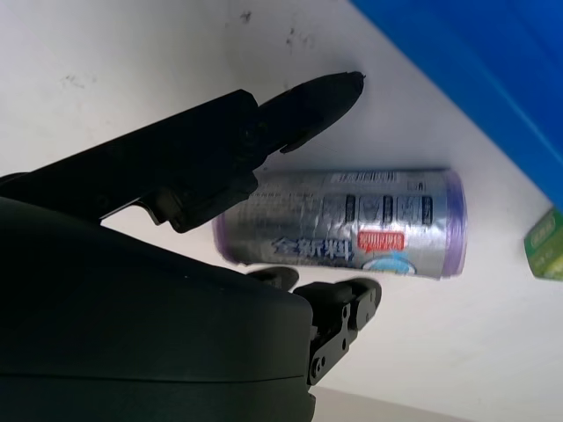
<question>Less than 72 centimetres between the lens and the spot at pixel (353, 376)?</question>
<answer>Yes.</answer>
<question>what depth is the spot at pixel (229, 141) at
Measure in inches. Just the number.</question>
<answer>3.3</answer>
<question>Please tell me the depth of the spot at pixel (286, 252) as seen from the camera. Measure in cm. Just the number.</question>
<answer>16.2</answer>
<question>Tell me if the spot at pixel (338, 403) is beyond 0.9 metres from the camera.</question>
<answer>No.</answer>
